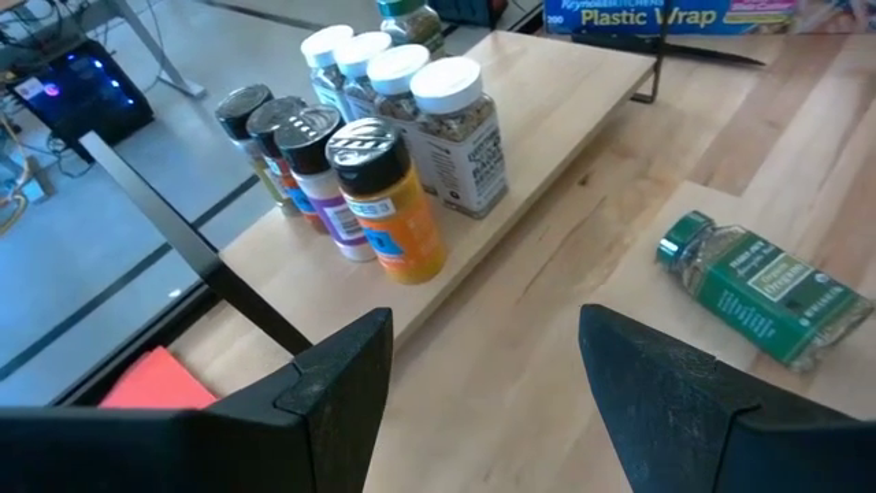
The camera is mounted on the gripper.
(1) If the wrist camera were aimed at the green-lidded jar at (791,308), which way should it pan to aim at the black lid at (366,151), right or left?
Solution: left
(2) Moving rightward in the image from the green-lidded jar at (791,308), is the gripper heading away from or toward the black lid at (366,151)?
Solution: away from
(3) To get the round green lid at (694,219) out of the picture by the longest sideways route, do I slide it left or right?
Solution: left
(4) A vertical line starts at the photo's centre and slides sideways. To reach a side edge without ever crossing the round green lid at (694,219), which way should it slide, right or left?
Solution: left
